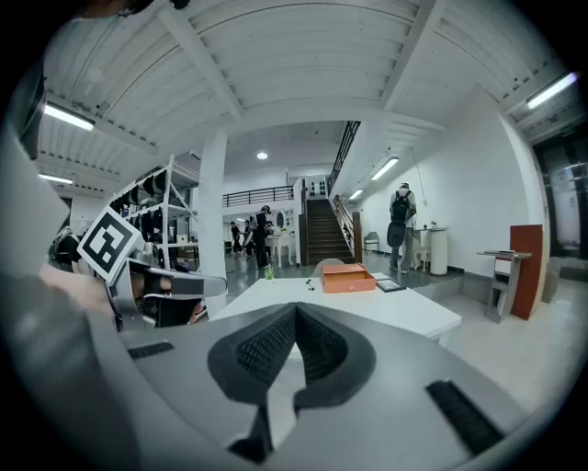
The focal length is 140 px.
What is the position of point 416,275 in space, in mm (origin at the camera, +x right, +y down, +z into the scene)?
(2097, 687, 1931)

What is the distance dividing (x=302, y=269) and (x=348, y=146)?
11.588 feet

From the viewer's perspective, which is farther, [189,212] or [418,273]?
[418,273]

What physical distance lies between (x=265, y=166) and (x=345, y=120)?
540.7cm

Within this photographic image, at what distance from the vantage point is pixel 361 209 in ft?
16.667

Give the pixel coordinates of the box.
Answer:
[349,278]

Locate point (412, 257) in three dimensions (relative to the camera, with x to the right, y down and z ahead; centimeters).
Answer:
(230.3, 41.4, 226.1)

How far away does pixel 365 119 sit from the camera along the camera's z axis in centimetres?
151.4

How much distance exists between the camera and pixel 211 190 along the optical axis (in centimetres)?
160.4

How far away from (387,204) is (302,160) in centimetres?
441.0

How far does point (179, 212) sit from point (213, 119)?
150.6 centimetres

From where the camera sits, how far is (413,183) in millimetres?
2380

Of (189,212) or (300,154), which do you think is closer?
(189,212)

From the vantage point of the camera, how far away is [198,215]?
1580 mm

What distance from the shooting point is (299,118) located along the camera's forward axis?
5.248ft

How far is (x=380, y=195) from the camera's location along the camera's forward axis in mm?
3753

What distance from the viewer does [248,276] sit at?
2.867 m
